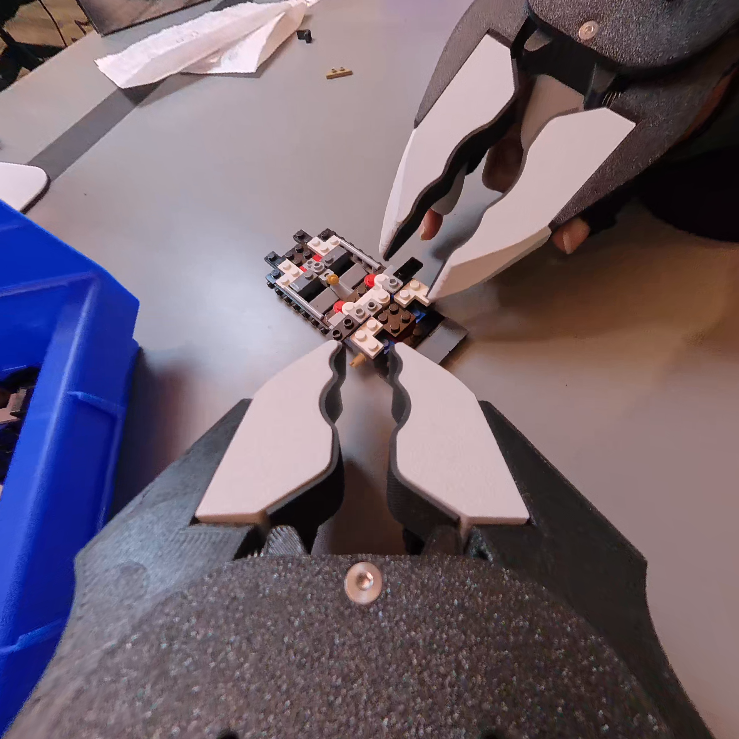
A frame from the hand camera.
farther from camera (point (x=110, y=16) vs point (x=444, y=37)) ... point (x=110, y=16)
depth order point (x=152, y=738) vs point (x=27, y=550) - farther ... point (x=27, y=550)
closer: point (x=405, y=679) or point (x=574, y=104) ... point (x=405, y=679)
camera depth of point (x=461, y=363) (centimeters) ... 16
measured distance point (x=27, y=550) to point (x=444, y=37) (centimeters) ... 48
